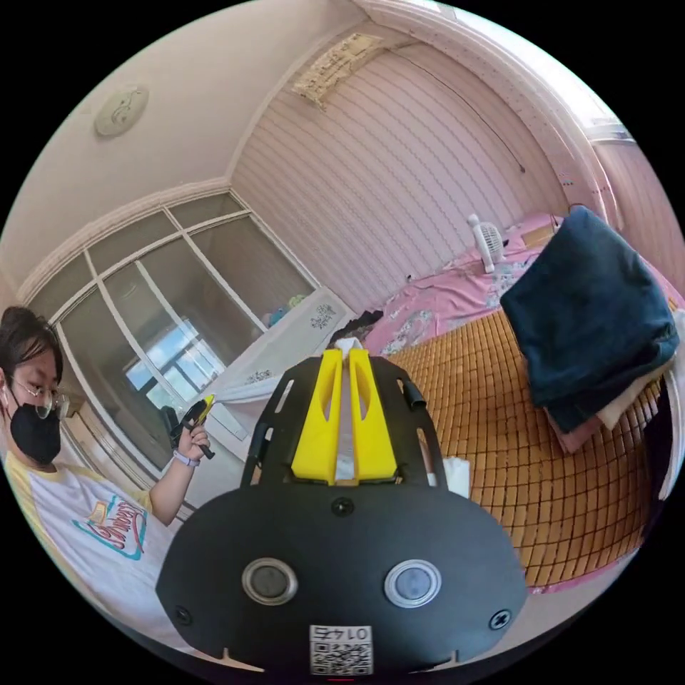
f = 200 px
Input: what depth is the point at (x=319, y=280) at
I need it in meters. Digits only.
Output: 2.24
Input: How far does the point at (x=491, y=232) lie from the point of view of this shot (meters)? Digits only.
Output: 0.78
Input: Is the distance from the camera to the point at (x=314, y=287) greater than the distance to the point at (x=450, y=419)?
Output: yep
